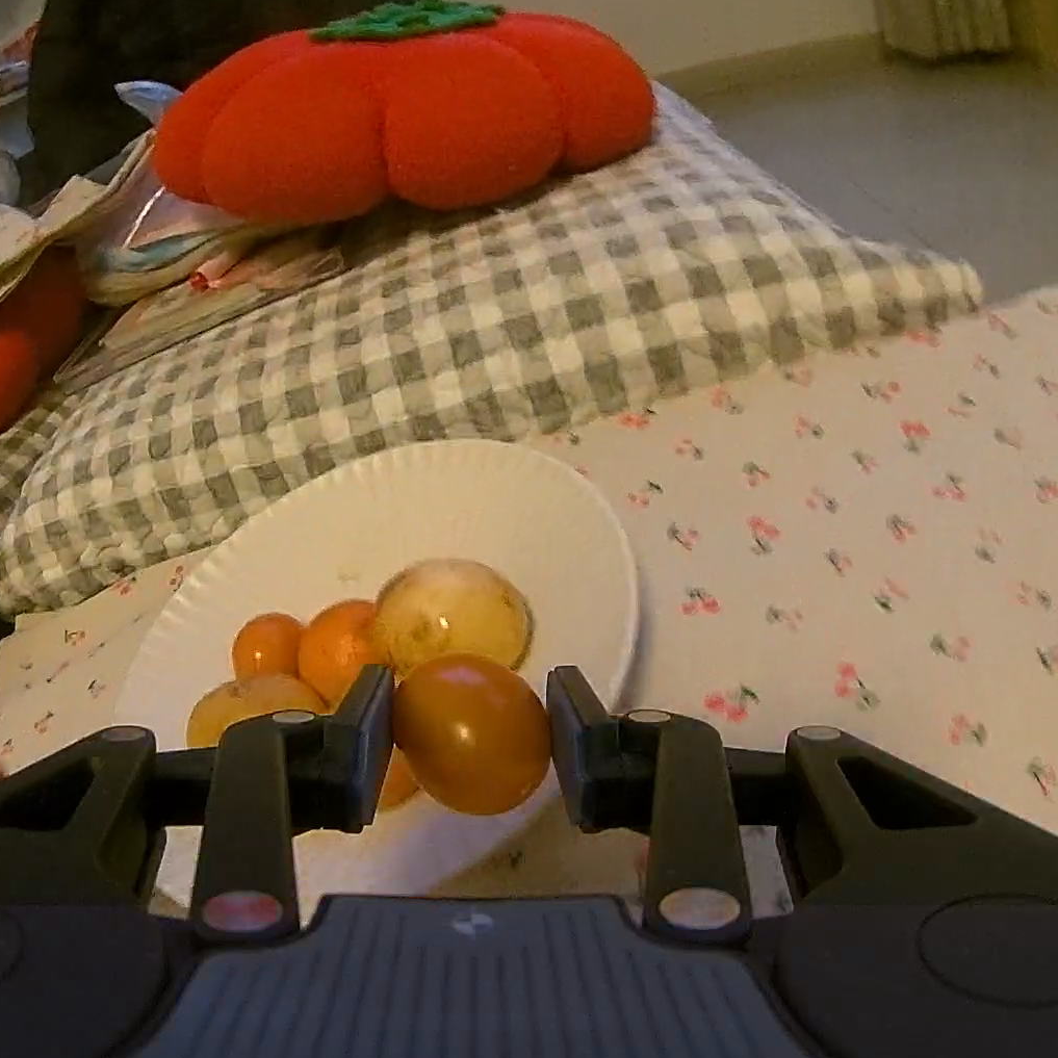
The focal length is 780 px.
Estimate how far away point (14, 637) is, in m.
0.441
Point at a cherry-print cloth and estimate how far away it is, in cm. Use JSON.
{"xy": [1009, 546], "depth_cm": 23.6}
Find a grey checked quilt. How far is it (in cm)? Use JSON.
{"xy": [657, 275], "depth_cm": 36.0}
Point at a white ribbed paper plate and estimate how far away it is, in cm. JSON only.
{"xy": [513, 509], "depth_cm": 29.9}
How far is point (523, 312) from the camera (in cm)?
37.5
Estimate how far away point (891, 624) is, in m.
0.237
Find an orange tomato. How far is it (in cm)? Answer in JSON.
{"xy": [472, 730], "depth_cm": 12.7}
